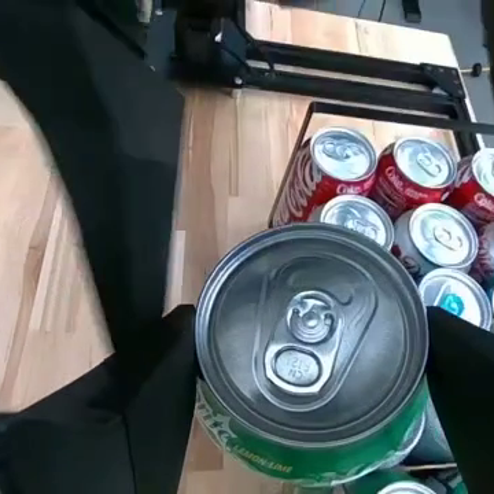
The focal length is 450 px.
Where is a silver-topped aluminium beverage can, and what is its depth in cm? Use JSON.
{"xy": [437, 238], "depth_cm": 32.3}
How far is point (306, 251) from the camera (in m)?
0.114
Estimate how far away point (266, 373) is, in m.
0.098
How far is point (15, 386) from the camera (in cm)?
37.1
